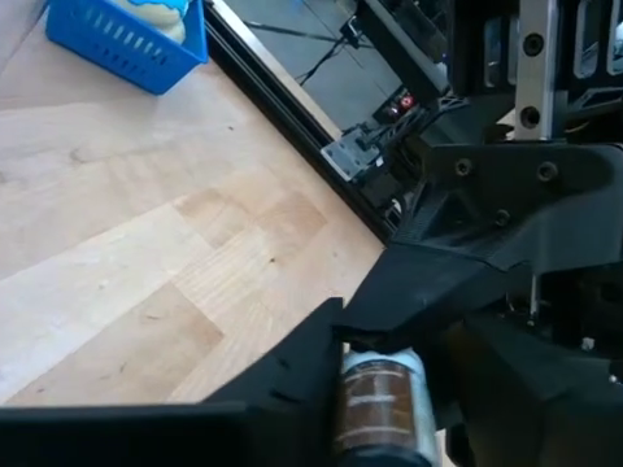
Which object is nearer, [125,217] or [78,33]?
[125,217]

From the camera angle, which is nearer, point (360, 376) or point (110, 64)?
point (360, 376)

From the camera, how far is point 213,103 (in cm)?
43.7

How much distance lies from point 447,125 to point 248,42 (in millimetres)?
309

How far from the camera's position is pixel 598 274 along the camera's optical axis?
4.72 inches

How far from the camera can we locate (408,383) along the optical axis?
0.075m

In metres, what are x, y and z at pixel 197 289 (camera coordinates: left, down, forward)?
(0.071, 0.036, 0.275)

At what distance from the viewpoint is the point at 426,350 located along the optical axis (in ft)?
0.293

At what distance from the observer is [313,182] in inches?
18.94

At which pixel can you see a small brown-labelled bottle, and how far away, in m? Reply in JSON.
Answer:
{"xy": [380, 397], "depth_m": 0.071}

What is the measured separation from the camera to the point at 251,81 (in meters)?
0.500

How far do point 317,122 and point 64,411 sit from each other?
54.2cm

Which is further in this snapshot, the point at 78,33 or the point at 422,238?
the point at 78,33

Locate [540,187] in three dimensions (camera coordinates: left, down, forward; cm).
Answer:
(-6.4, -1.3, 11.2)

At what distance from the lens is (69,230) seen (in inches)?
9.52

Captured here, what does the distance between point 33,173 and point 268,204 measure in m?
0.183

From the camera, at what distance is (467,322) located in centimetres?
8.5

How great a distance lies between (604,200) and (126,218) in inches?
10.09
